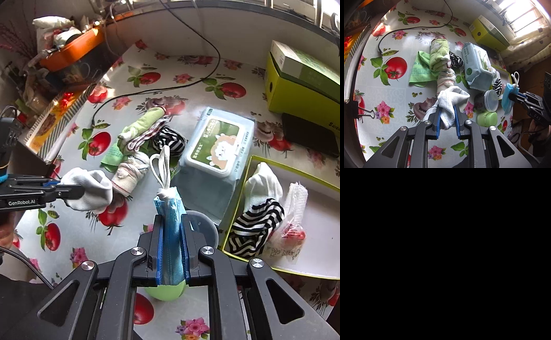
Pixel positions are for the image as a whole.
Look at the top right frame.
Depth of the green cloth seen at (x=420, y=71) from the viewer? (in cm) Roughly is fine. 20 centimetres.
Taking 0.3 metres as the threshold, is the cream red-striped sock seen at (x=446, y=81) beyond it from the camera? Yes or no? No.
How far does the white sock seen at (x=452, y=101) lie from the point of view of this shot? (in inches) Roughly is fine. 4 inches.
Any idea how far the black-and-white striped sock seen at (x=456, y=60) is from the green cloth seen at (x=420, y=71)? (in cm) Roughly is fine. 12 centimetres.
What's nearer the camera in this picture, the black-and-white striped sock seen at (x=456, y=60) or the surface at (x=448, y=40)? The black-and-white striped sock seen at (x=456, y=60).
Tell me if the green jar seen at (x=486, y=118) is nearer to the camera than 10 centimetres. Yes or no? No.
